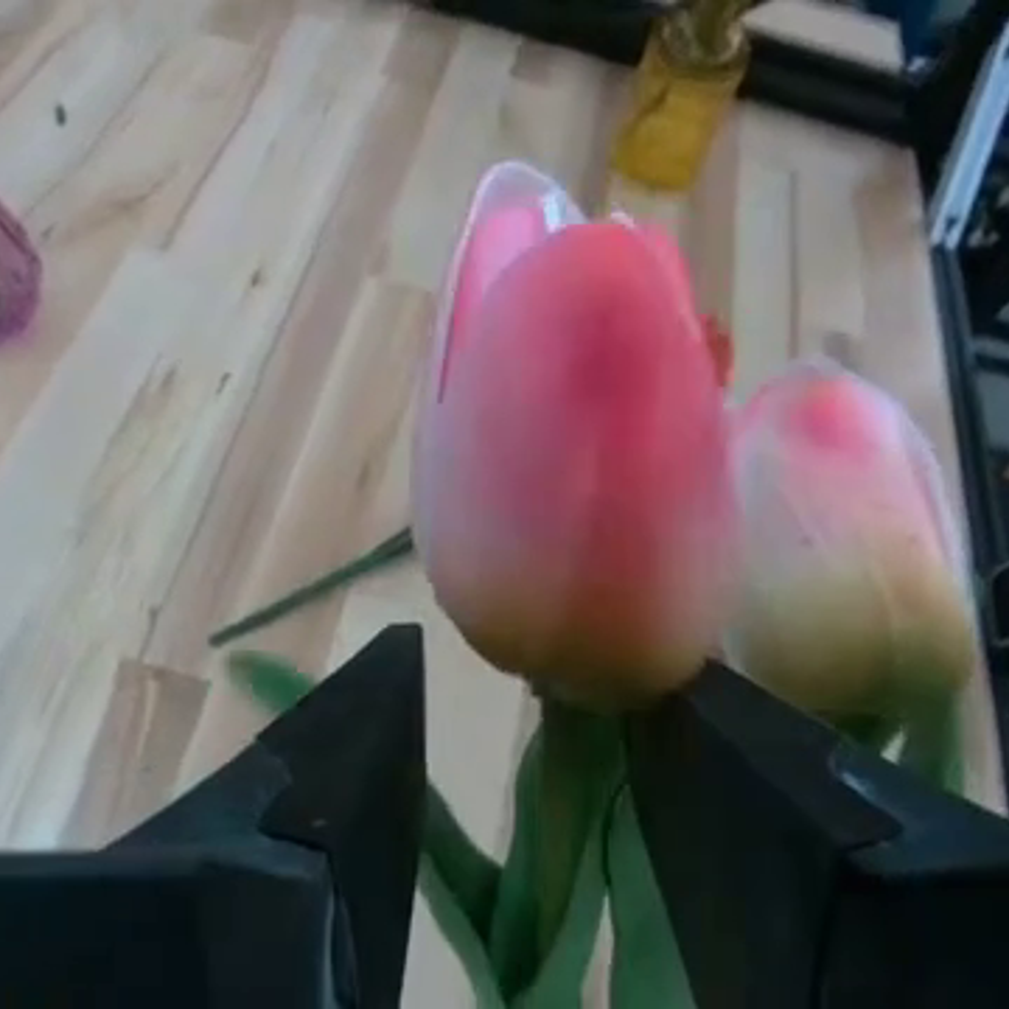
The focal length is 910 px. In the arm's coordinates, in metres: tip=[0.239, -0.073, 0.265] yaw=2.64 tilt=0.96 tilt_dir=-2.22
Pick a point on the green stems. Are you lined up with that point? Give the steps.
Green stems: pixel (559, 825)
Where the gripper would land if lowered straight down: (525, 671)
Gap right in the image ≈ 0.006 m
Gap up in the image ≈ -0.016 m
Image right, in the arm's axes = (cos(yaw), sin(yaw)) = (cos(2.64), sin(2.64)) = (-0.877, 0.481)
Image up, in the arm's axes = (-sin(yaw), cos(yaw)) = (-0.481, -0.877)
Move = gap right × image right + gap up × image up = 0.006 × (-0.877, 0.481) + (-0.016) × (-0.481, -0.877) = (0.002, 0.017) m
New position = tip + move = (0.239, -0.073) + (0.002, 0.017) = (0.241, -0.056) m
Length of the move = √(0.002² + 0.017²) = 0.017 m
Lined up (within 0.02 m)? 0.017 < 0.02, so yes
